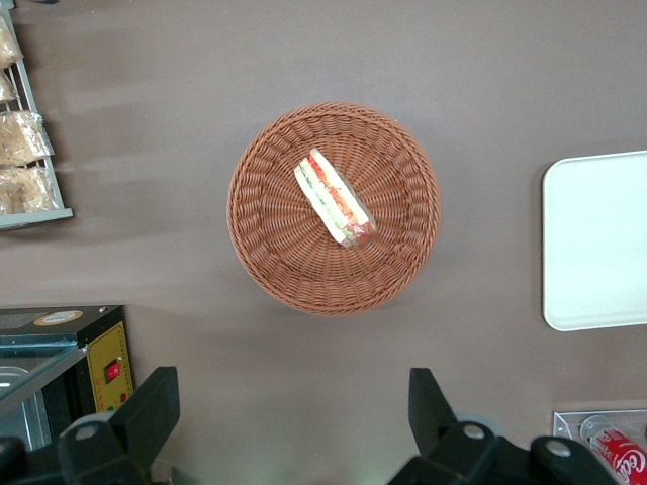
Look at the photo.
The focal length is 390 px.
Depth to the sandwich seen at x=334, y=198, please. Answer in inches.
about 19.3 inches

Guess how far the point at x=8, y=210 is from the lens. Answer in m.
about 0.556 meters

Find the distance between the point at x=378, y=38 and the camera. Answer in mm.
about 548 millimeters

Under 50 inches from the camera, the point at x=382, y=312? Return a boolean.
true

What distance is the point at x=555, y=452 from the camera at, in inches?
about 3.7 inches

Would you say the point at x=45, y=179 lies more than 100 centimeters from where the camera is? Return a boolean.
false

